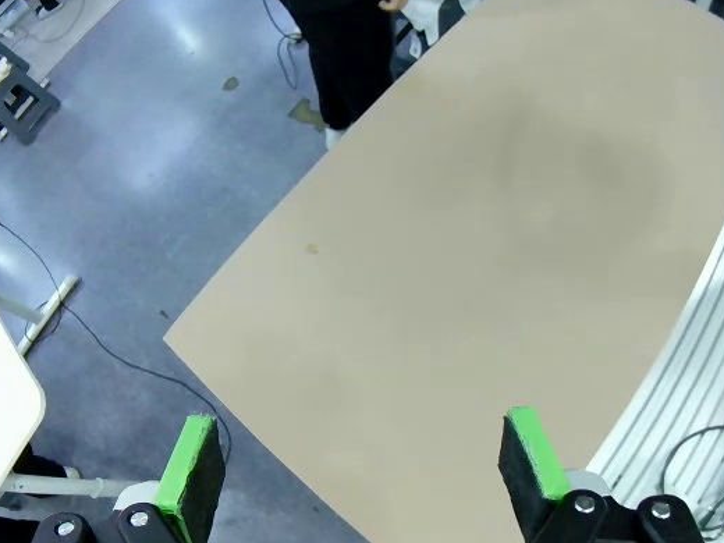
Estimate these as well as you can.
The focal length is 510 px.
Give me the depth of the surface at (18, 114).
250.6 cm
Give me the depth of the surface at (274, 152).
199.2 cm
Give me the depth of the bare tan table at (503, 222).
71.8 cm
